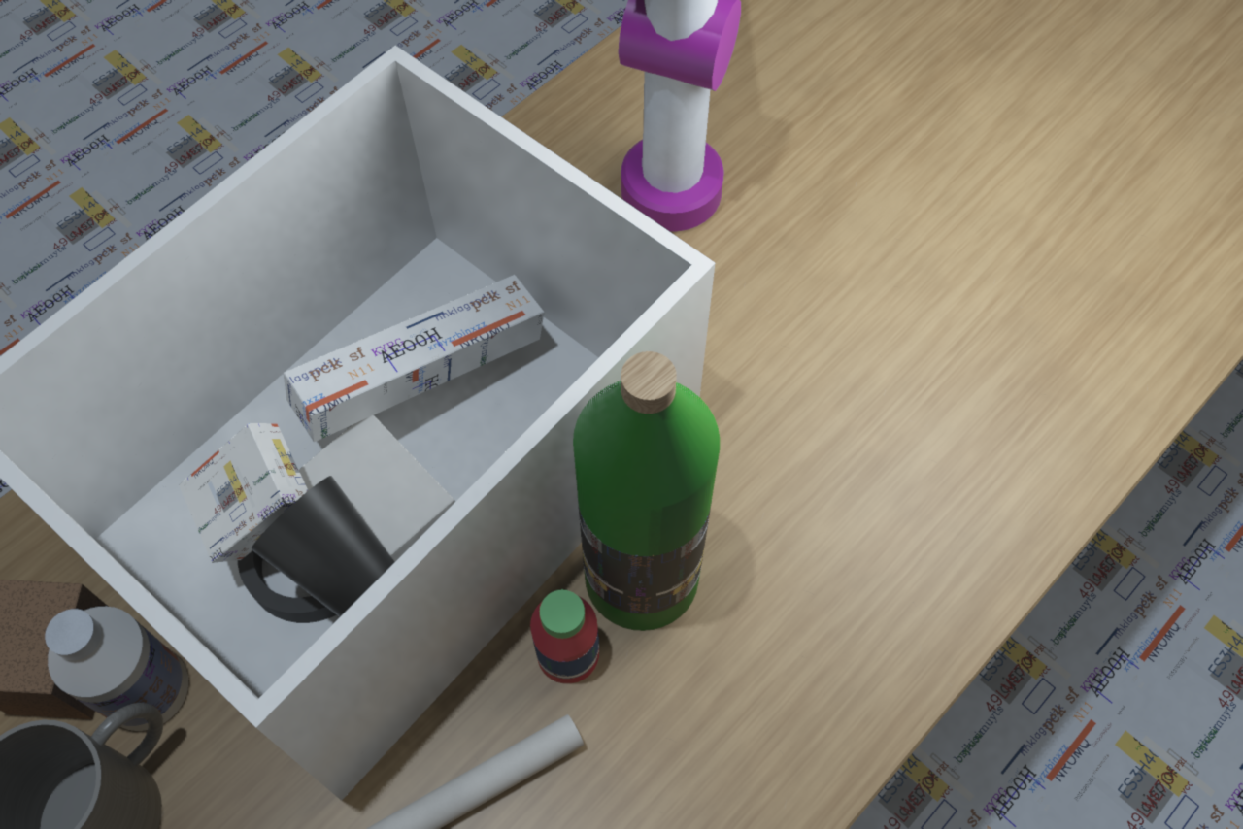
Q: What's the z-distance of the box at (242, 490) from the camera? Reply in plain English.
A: Relative to the camera, the box at (242, 490) sits at a depth of 84.6 cm.
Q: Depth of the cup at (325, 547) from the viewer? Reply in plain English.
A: Measured from the camera, the cup at (325, 547) is 79.3 cm away.
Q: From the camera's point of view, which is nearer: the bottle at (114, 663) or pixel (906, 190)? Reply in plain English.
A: Of the bottle at (114, 663) and pixel (906, 190), the camera is closer to the bottle at (114, 663).
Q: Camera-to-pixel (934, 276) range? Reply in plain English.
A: From where the picture was taken, pixel (934, 276) is about 104.8 cm away.
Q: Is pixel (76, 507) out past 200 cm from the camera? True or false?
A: False
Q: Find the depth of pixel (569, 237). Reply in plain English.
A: The depth at pixel (569, 237) is 88.3 cm.
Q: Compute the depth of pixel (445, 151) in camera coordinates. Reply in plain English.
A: The z-distance from the camera to pixel (445, 151) is 92.5 cm.
